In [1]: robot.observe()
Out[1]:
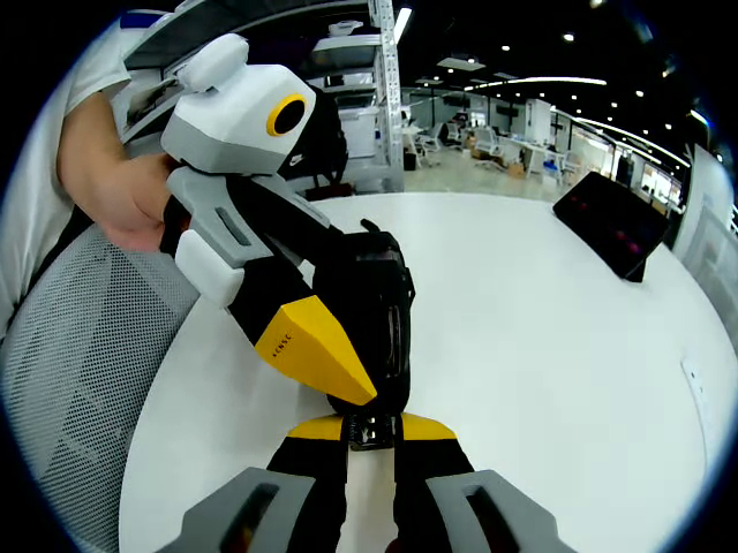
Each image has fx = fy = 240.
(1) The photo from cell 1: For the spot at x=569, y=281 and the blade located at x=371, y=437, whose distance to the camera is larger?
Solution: spot at x=569, y=281
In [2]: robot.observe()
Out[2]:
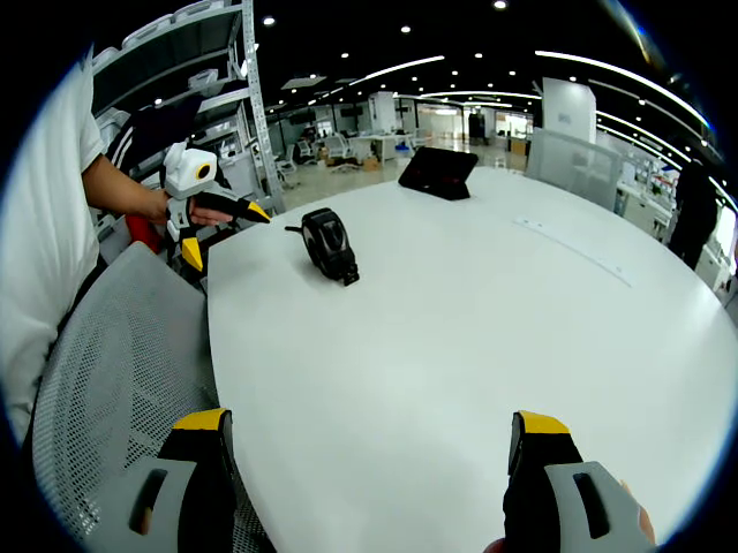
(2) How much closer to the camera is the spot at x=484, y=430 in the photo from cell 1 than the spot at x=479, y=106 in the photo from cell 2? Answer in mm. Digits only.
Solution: 4143
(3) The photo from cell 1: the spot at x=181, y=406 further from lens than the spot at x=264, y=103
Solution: yes
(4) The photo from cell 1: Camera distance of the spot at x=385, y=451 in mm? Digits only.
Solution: 119
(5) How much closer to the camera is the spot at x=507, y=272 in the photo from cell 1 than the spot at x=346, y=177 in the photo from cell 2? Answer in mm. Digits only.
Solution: 3569
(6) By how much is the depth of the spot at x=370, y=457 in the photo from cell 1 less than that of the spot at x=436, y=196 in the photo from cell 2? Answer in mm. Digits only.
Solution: 451
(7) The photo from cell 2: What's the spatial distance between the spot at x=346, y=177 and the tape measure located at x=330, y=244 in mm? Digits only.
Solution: 3995
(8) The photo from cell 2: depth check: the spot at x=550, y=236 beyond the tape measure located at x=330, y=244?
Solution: yes
